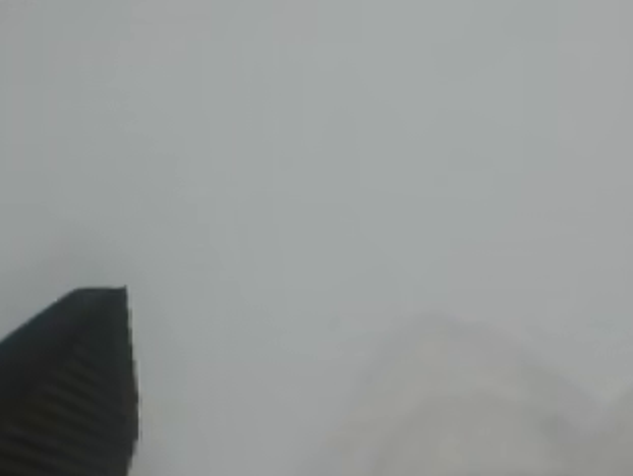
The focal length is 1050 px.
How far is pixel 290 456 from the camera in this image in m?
0.337

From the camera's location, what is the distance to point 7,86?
1.454ft

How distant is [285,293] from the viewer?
0.366 meters

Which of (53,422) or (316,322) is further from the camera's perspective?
(316,322)

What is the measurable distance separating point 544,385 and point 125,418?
22.4 centimetres

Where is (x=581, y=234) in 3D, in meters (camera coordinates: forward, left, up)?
(0.353, -0.090, 0.000)

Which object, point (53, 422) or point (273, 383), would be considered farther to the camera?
point (273, 383)

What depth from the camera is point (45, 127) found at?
0.428 metres

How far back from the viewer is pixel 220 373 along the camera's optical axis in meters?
0.356

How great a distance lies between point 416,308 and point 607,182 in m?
0.081

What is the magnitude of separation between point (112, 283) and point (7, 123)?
9.4 centimetres

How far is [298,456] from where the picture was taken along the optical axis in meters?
0.337

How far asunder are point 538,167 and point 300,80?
10.4 cm

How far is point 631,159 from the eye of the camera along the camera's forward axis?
0.364 meters

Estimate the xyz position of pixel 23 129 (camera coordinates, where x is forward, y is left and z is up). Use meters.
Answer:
(0.429, 0.113, 0.043)

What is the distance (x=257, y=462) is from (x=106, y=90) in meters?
0.171

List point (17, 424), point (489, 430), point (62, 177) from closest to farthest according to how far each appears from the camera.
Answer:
point (17, 424) → point (489, 430) → point (62, 177)

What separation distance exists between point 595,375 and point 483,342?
37 mm

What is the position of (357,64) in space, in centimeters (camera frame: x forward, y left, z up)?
(41.4, -1.6, 6.9)

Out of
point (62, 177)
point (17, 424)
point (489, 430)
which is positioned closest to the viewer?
point (17, 424)

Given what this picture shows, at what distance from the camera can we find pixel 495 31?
0.409 m

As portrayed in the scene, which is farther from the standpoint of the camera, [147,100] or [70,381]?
[147,100]

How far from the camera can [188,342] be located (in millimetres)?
365
